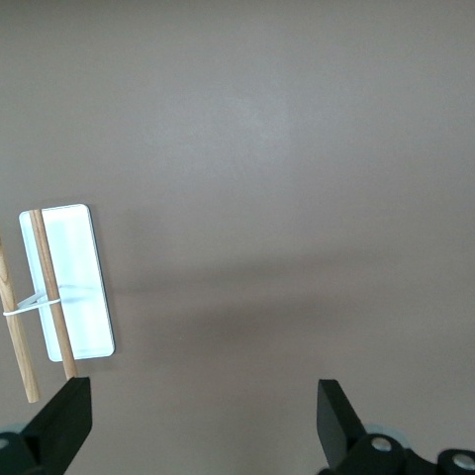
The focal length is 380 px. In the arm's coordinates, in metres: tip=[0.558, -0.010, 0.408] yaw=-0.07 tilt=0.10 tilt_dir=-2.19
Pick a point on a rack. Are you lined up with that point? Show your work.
Rack: pixel (85, 287)
Going straight down, the gripper lands at: (236, 241)
Offset right in the picture ≈ -0.211 m
Offset up in the picture ≈ -0.061 m
Picture right, in the arm's axes = (cos(yaw), sin(yaw)) = (cos(-0.07), sin(-0.07)) = (0.998, -0.070)
Picture up, in the arm's axes = (-sin(yaw), cos(yaw)) = (0.070, 0.998)
Move = offset right · picture right + offset up · picture up = -0.211 · (0.998, -0.070) + (-0.061) · (0.070, 0.998) = (-0.215, -0.046) m
Target = tip + move = (0.558, -0.010) + (-0.215, -0.046) = (0.343, -0.056) m
Distance to move = √((-0.215)² + (-0.046)²) = 0.220 m
Lined up (within 0.02 m)? 0.220 ≥ 0.02, so no
